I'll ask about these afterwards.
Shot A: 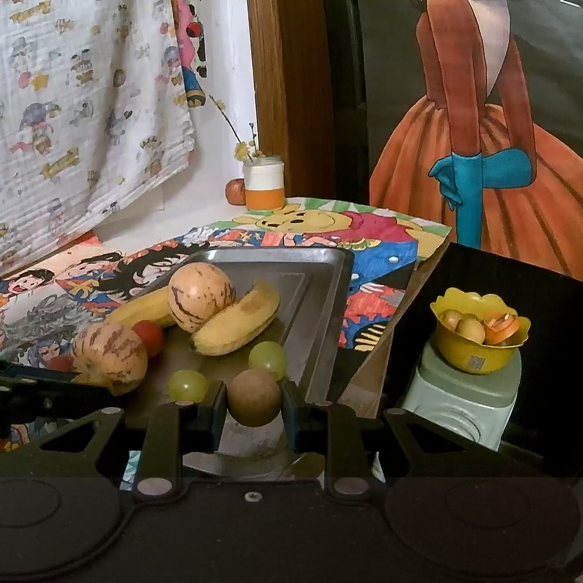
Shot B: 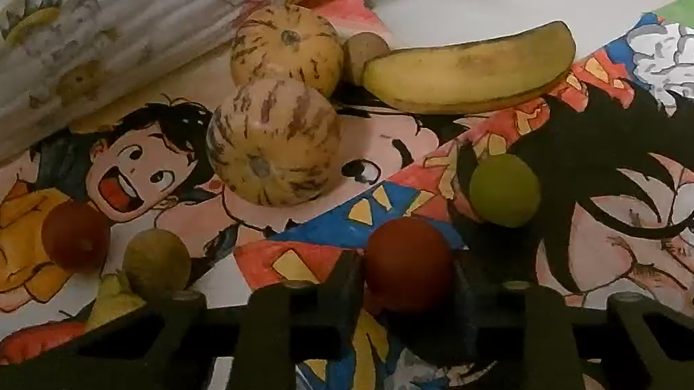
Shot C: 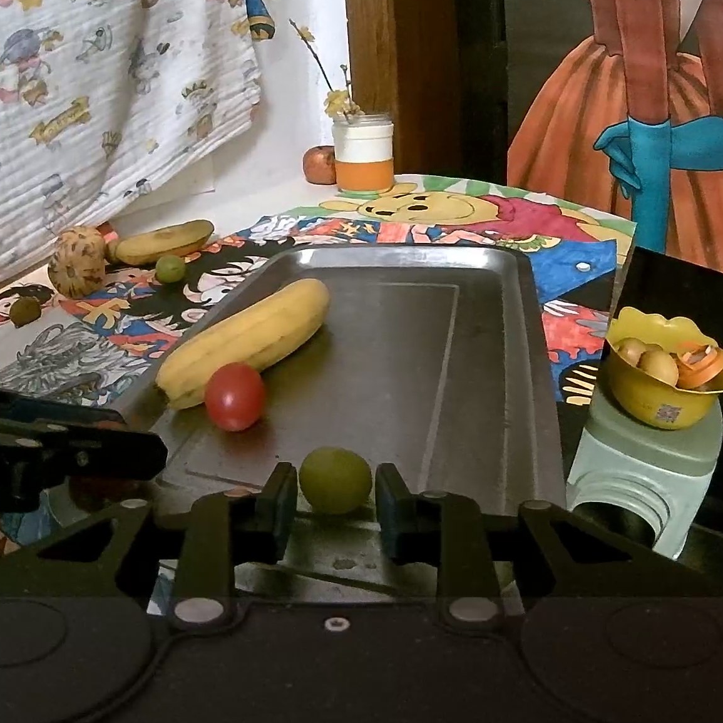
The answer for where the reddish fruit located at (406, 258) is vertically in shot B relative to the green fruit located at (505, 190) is down.
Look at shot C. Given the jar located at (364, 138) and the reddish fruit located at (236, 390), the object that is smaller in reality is the reddish fruit.
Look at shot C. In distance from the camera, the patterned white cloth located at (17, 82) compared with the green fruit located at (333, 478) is farther.
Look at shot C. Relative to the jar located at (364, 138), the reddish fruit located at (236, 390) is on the left in the image.
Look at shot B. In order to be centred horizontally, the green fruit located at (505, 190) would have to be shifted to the left.
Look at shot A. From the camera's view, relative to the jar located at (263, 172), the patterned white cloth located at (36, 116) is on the left.
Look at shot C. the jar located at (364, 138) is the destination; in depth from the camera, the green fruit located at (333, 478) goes farther
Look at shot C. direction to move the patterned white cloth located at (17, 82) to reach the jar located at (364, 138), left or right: right
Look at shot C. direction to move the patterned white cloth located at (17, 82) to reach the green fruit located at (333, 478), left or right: right
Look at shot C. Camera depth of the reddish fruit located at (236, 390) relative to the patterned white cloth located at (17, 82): closer.
